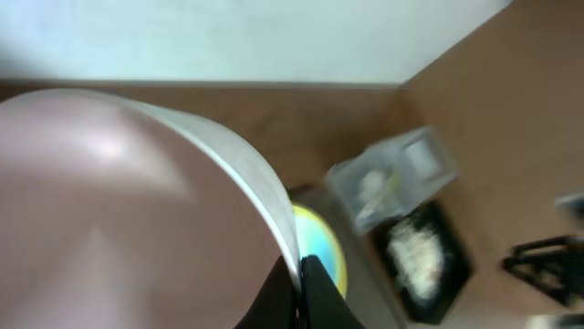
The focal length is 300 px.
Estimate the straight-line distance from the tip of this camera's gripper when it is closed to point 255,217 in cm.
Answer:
2.8

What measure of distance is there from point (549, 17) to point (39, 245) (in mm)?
1030

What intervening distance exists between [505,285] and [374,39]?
2.458 ft

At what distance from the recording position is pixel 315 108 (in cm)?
66.0

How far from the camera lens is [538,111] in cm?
76.6

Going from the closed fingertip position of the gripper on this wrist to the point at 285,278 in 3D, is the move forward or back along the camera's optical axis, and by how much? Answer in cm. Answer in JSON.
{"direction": "back", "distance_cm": 1.9}

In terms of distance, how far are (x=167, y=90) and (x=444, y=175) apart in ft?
2.010

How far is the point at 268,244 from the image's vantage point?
4.54 inches

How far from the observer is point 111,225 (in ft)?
0.417

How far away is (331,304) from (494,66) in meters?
0.985

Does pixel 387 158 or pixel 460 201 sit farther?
pixel 460 201

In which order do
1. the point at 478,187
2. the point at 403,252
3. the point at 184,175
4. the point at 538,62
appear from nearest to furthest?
the point at 184,175
the point at 403,252
the point at 538,62
the point at 478,187

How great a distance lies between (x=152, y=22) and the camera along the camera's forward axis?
1.149ft

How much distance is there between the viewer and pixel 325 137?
0.636 m

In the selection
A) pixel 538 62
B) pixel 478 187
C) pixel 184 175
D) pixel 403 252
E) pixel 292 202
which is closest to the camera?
pixel 184 175

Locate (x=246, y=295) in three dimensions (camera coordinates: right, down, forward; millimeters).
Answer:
(-20, 54, 122)

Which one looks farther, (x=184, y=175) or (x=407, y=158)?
(x=407, y=158)

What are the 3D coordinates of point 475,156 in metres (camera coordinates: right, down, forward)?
(0.547, -0.025, 0.887)

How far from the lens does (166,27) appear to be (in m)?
0.368

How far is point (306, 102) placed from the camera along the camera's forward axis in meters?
0.651

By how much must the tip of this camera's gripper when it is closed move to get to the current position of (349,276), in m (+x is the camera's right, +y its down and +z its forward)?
(0.093, 0.154, 0.404)

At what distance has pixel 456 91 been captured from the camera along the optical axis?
0.898 meters

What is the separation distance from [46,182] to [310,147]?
0.499 metres

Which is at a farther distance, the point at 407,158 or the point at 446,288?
the point at 407,158

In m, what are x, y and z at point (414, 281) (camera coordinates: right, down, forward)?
(0.243, 0.233, 0.594)

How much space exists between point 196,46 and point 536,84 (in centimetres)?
83.9

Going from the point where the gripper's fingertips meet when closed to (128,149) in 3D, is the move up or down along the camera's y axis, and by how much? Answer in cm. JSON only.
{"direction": "up", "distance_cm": 4.0}
